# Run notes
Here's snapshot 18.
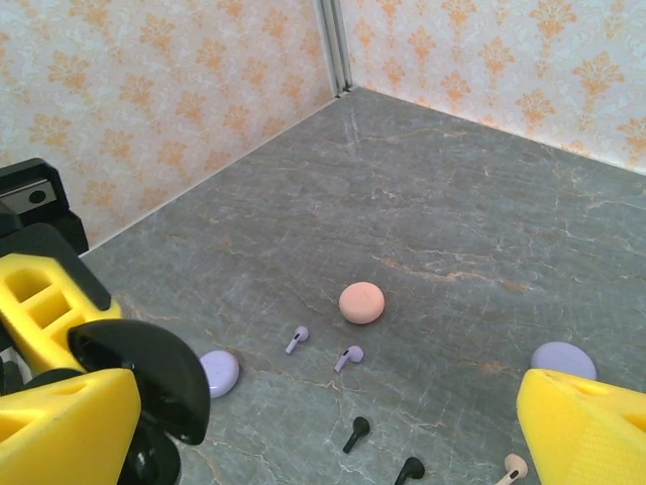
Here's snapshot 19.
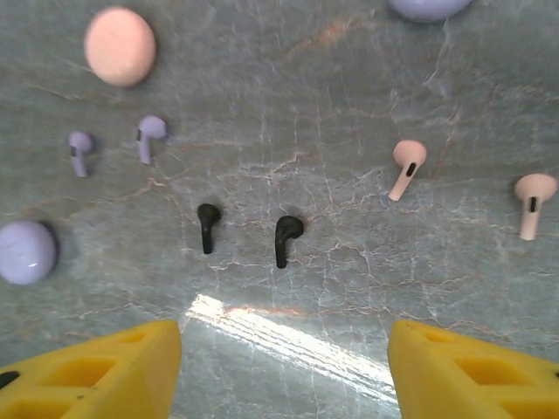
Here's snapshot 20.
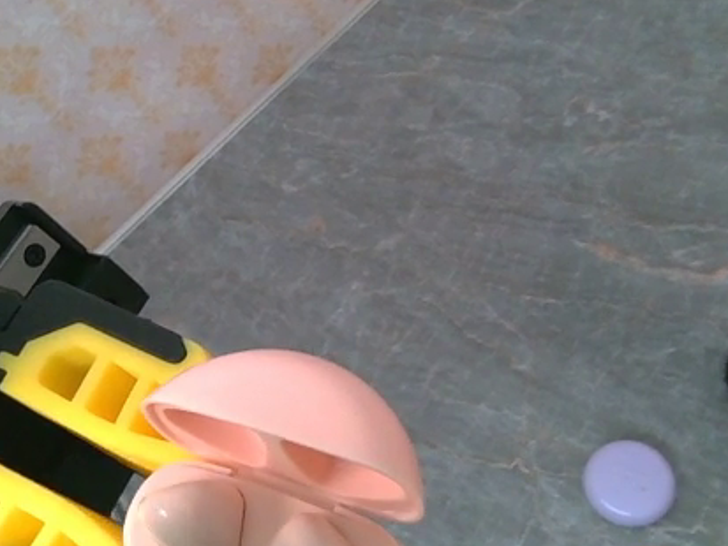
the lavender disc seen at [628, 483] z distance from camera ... 39 cm
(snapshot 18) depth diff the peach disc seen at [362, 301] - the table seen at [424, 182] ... -15 cm
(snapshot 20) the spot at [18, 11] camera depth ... 61 cm
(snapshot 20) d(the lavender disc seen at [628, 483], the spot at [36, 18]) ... 61 cm
